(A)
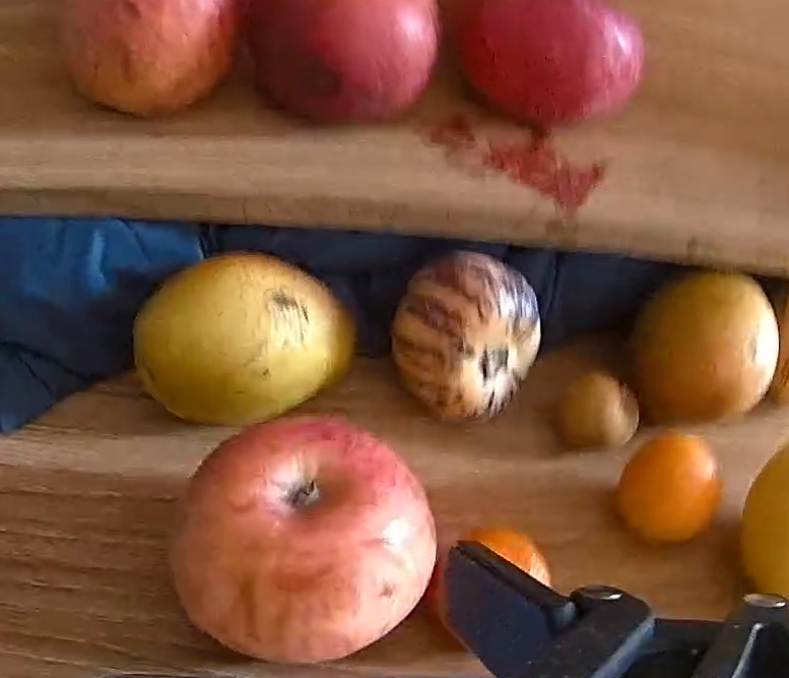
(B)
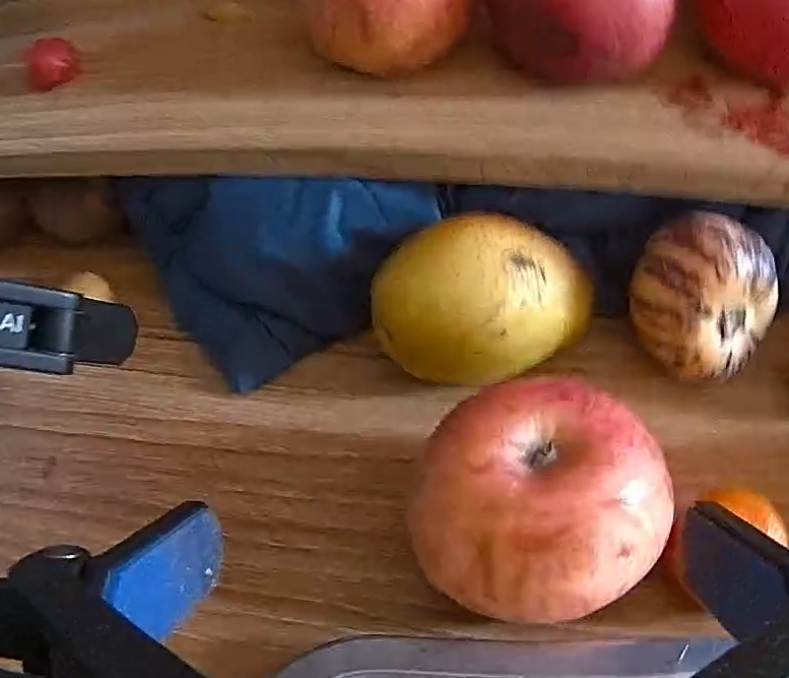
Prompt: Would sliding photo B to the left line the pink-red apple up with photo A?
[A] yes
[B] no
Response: A

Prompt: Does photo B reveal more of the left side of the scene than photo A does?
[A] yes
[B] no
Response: A

